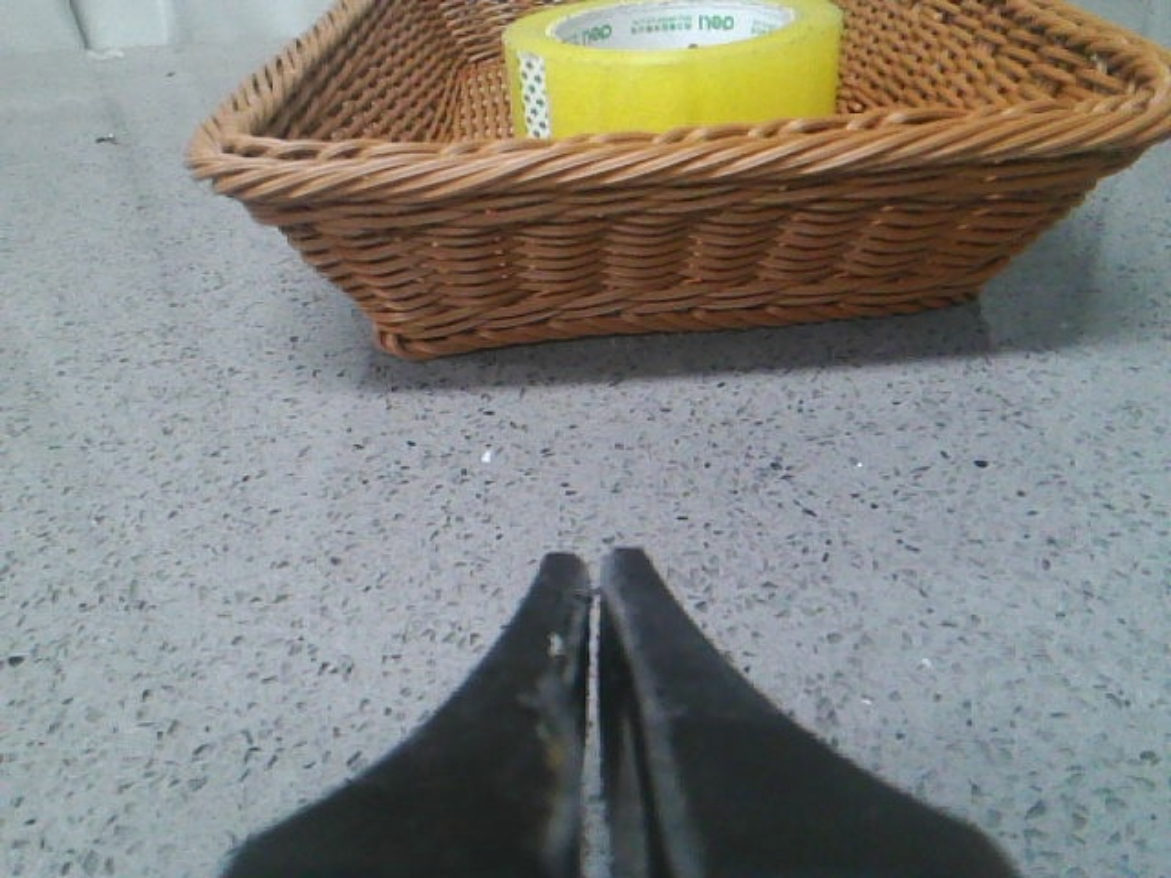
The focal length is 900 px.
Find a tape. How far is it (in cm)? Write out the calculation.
Location: (676, 63)
Endpoints: (507, 73), (838, 54)
Apparent size = √((838 - 507)² + (73 - 54)²) = 332 px
Actual size ≈ 10.3 cm
Distance from the camera = focal length · actual size / apparent size = 900 · 10.3 / 332 = 27.9 cm
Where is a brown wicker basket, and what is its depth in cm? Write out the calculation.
Location: (677, 220)
Endpoints: (209, 179), (1096, 179)
Apparent size = 1096 - 209 = 887 px
Actual size ≈ 20.0 cm
Distance from the camera = focal length · actual size / apparent size = 900 · 20.0 / 887 = 20.3 cm
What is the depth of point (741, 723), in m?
0.071
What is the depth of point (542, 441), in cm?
22.2
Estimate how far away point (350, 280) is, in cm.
23.3
